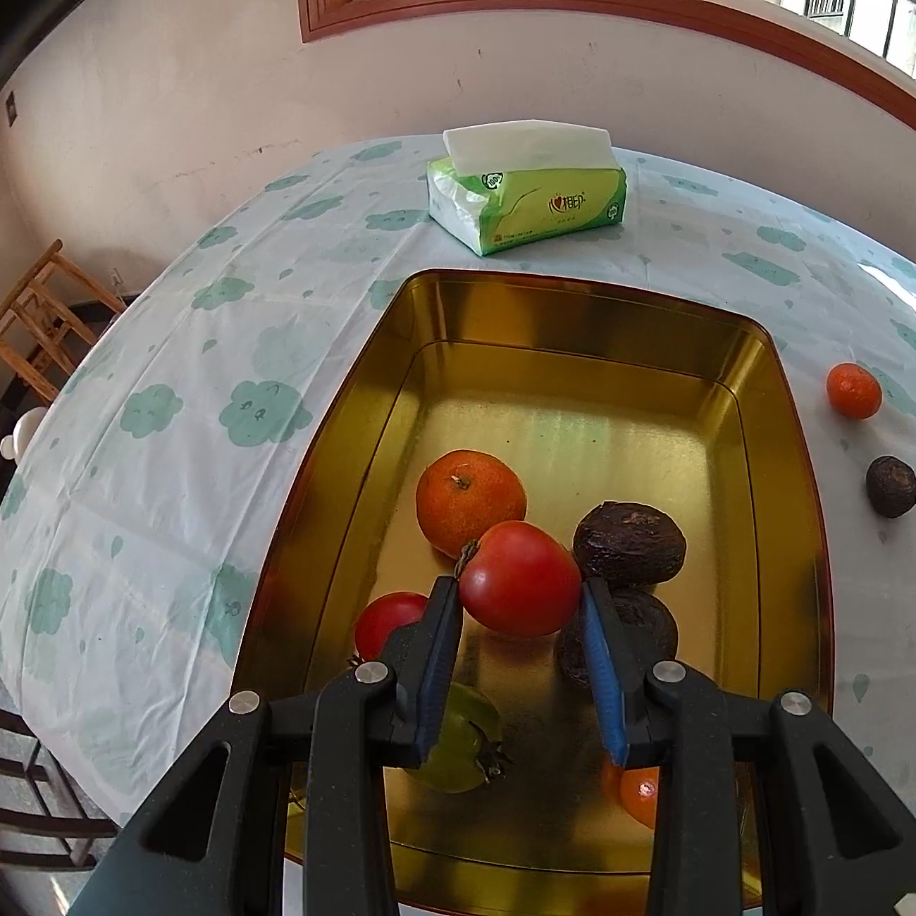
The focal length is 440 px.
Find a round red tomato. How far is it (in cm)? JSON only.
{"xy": [518, 586], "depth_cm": 11.0}
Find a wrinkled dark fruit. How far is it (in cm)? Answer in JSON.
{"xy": [628, 545], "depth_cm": 14.4}
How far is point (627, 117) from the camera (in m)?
0.54
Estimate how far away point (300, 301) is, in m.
0.26
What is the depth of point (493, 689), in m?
0.14
